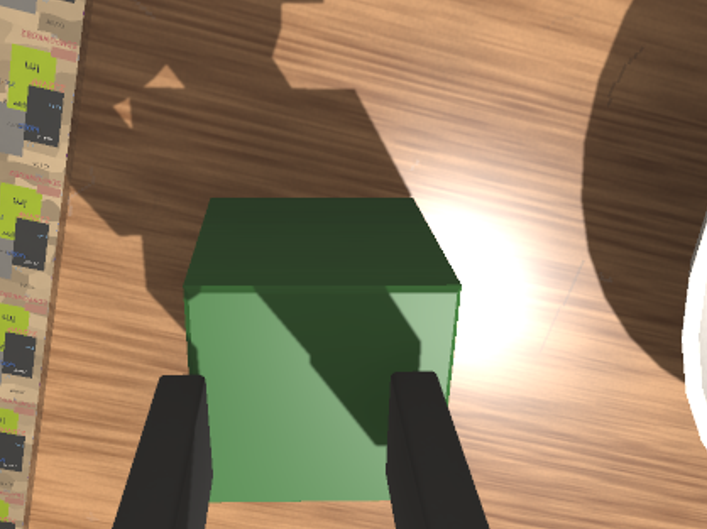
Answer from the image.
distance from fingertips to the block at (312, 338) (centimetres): 1.4
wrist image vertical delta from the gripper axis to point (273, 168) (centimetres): up: 2.8
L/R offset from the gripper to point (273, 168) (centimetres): left: 0.5
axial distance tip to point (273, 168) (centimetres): 4.7
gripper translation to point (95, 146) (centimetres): left: 4.1, up: 3.3, forward: 4.7
